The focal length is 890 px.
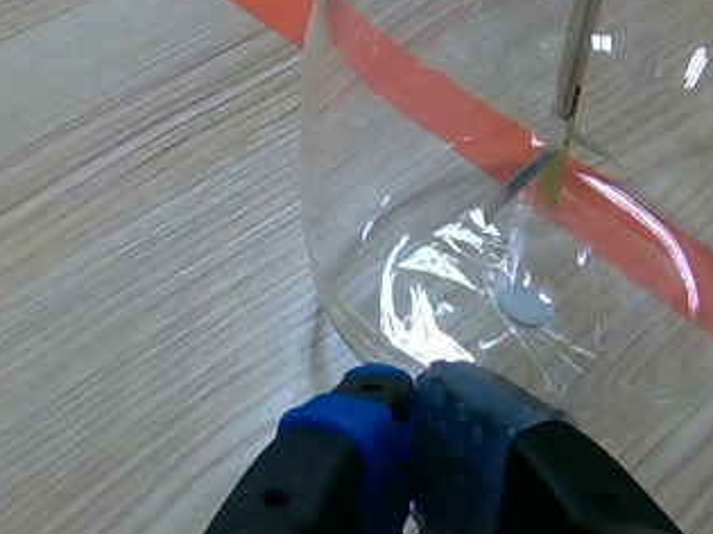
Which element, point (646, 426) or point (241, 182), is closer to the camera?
point (646, 426)

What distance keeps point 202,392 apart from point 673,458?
0.307ft

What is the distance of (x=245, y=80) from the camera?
0.25m

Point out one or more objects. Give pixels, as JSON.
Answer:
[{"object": "flask", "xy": [585, 102]}]

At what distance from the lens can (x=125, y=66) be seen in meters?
0.26

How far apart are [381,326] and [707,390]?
0.07m

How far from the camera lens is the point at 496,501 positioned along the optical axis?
101 millimetres

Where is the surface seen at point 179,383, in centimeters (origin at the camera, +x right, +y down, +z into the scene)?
(-3.7, 2.4, 18.3)

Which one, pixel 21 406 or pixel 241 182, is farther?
pixel 241 182

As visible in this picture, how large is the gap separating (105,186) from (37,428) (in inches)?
2.75

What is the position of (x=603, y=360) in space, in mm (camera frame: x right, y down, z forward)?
(49, 19, 177)

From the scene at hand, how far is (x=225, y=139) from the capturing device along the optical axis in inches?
9.18

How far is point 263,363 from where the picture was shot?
185 millimetres

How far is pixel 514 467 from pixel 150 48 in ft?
0.65

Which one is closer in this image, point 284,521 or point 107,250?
point 284,521

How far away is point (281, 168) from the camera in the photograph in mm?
225

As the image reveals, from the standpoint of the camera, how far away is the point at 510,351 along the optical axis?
6.99 inches

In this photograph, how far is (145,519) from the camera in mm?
162
